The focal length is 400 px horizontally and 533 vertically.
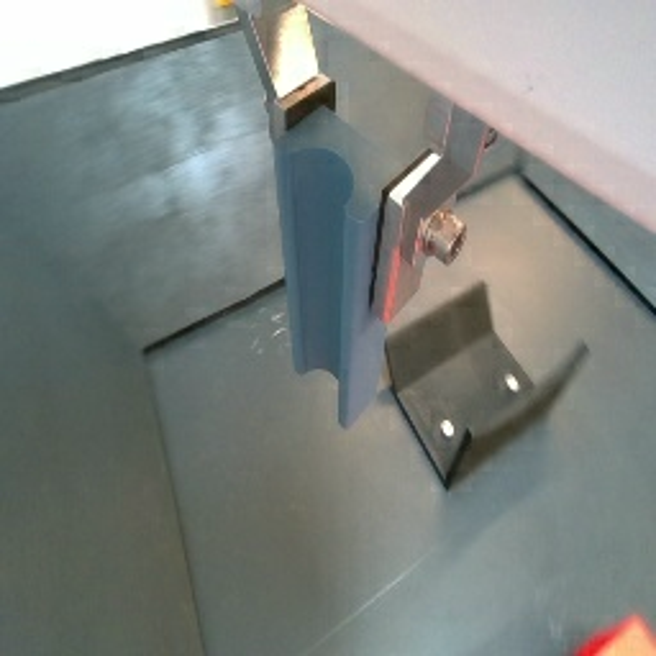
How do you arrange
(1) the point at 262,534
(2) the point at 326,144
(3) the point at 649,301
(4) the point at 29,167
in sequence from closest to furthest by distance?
(2) the point at 326,144 → (1) the point at 262,534 → (4) the point at 29,167 → (3) the point at 649,301

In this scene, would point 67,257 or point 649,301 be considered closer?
point 67,257

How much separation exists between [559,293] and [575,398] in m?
0.102

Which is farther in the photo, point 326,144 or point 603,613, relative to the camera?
point 603,613

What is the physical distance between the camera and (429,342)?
37.9 cm

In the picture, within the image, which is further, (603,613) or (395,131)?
(395,131)

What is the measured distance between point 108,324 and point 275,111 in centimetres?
31.9

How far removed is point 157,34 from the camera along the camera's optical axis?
16.07 inches

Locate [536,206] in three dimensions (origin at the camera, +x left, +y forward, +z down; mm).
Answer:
(-274, 505, -118)

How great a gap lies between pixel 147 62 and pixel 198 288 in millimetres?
170

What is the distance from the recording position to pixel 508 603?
11.63 inches

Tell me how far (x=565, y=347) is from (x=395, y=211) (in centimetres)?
37.5

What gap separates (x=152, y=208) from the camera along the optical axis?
0.391 meters

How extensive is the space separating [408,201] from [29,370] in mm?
307

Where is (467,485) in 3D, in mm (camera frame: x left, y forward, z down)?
(-124, 338, 98)

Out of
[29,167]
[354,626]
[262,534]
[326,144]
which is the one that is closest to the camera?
[326,144]

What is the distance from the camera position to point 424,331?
0.376 meters

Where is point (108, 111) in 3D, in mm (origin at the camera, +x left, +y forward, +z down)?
(200, 376, -155)

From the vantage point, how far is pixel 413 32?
75 mm

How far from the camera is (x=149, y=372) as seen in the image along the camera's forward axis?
1.290ft

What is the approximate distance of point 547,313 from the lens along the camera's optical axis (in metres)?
0.424

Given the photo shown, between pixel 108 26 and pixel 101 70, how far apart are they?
0.060m

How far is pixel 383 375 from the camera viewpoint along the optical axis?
1.274ft
